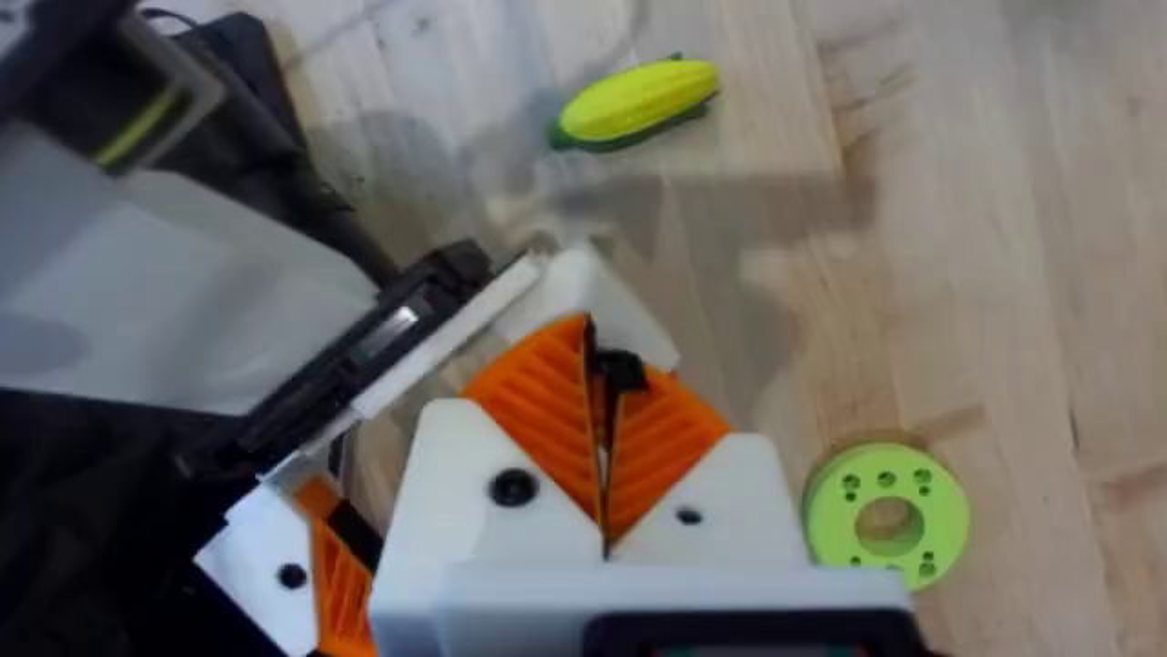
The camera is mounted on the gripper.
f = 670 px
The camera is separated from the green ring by 0.377m.
